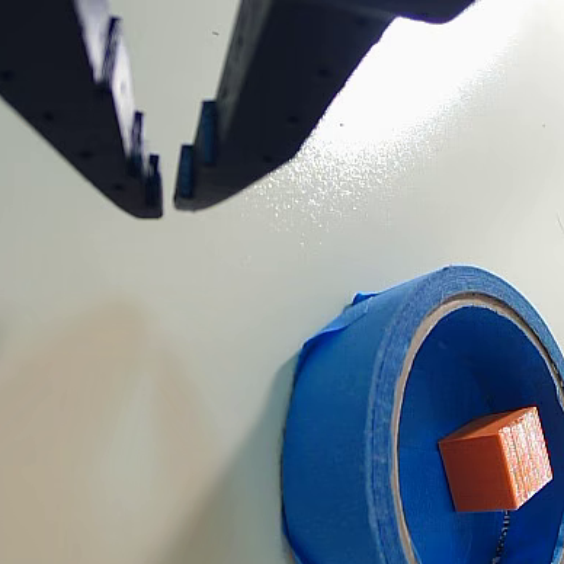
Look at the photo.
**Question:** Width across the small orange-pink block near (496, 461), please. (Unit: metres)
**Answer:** 0.015m

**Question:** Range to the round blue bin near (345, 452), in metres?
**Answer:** 0.161m

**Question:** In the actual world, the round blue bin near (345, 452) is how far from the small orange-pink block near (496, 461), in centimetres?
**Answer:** 3.0cm

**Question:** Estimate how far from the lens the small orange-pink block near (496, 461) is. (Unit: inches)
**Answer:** 7.0in

